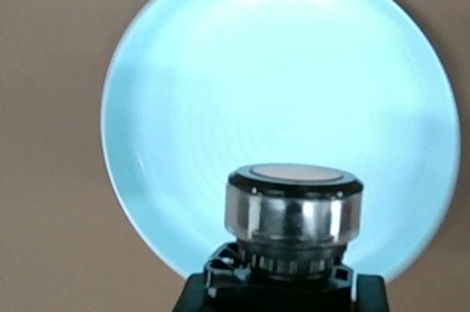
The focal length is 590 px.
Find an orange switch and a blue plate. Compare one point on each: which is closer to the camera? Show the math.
Orange switch: pixel (293, 259), depth ≈ 14.2 cm
Blue plate: pixel (211, 85), depth ≈ 31.0 cm
Compare the depths: 14.2 < 31.0
Closer to the camera: orange switch
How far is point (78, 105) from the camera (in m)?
0.331
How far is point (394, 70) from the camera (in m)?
0.291
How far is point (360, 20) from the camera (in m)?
0.289
